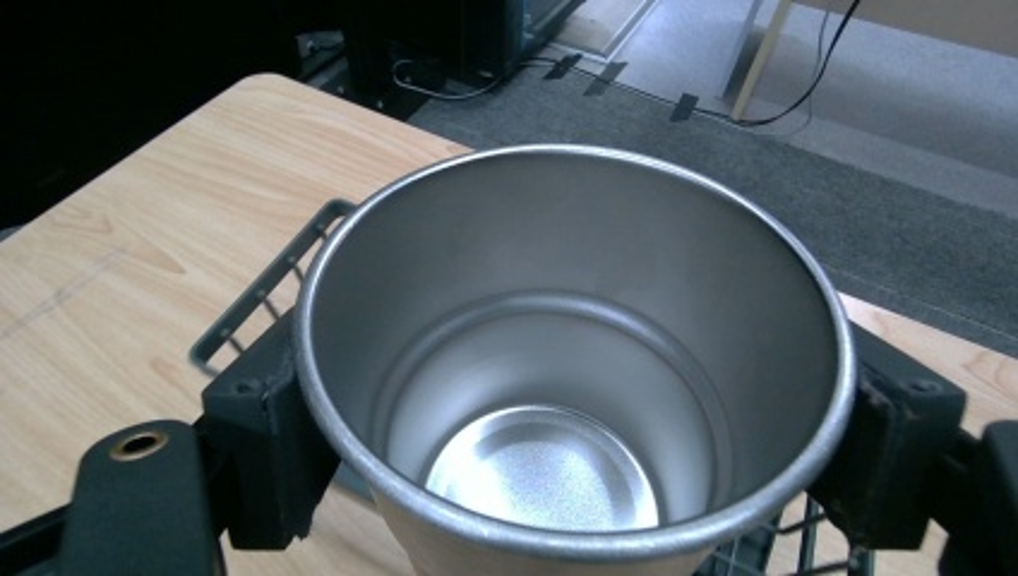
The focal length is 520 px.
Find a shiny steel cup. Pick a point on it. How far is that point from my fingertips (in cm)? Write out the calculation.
Where the fingertips would meet: pixel (549, 318), depth ≈ 11.2 cm
Shiny steel cup: pixel (577, 356), depth ≈ 11.6 cm
Forward = object depth - fingertip depth = 11.6 - 11.2 = 0.4 cm
Right of the fingertips ≈ 0.7 cm
Down from the fingertips ≈ 0.9 cm
Distance = √(forward² + right² + down²) = √(0.4² + 0.7² + 0.9²) = 1.2 cm
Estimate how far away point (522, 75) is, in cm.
159.1
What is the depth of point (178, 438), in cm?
6.1
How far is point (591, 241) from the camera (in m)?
0.099
